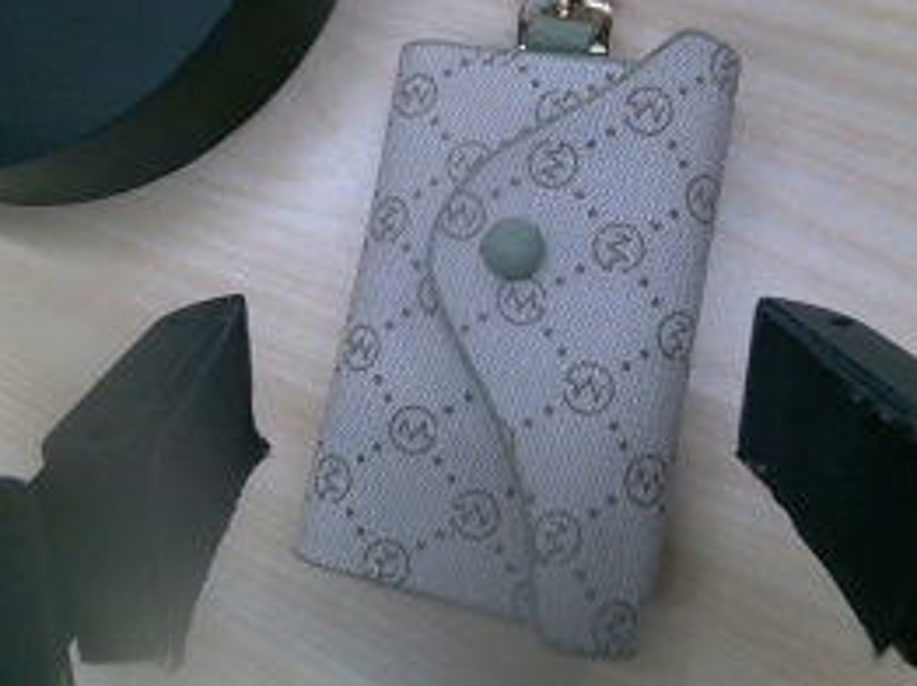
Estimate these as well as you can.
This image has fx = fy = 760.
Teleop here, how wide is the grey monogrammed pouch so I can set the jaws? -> About 2.4 inches across.
